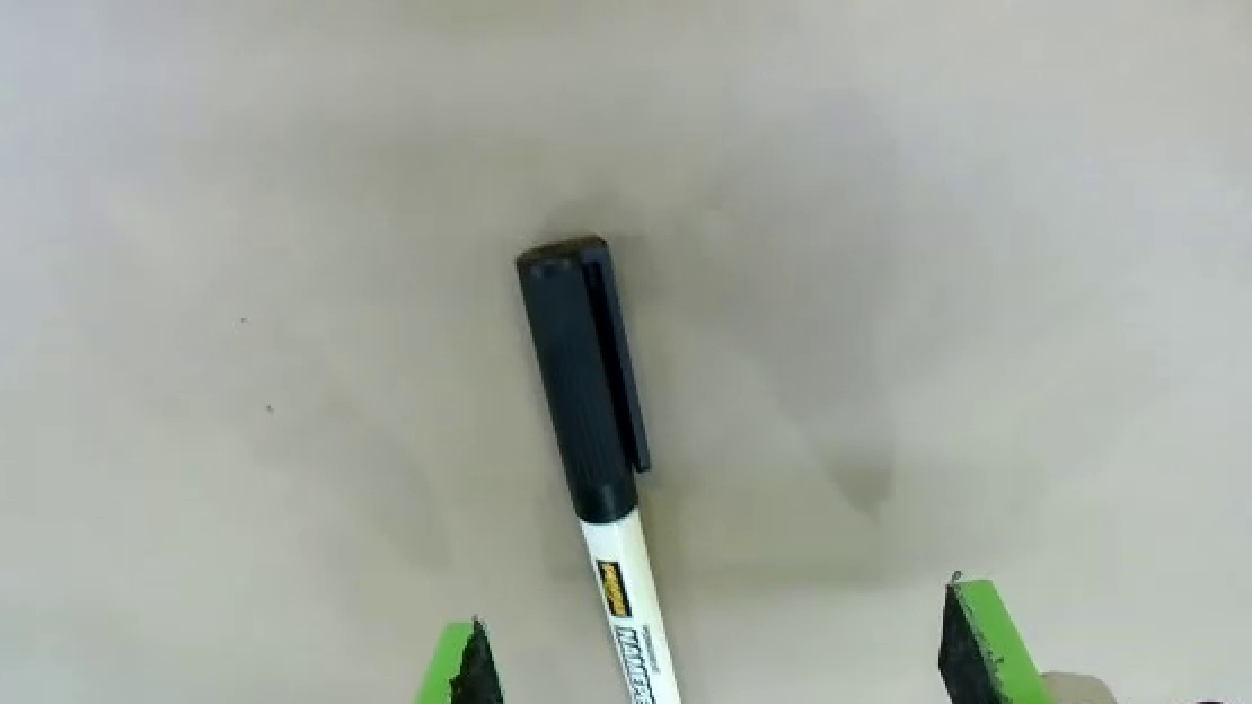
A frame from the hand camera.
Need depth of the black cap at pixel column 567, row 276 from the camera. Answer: 0.127m
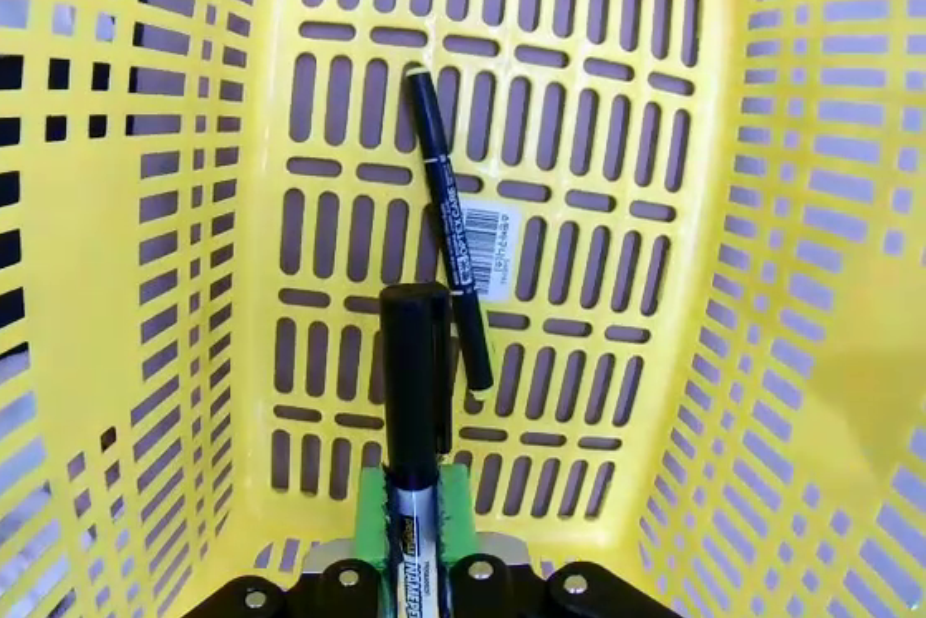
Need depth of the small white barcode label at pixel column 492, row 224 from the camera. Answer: 0.231m
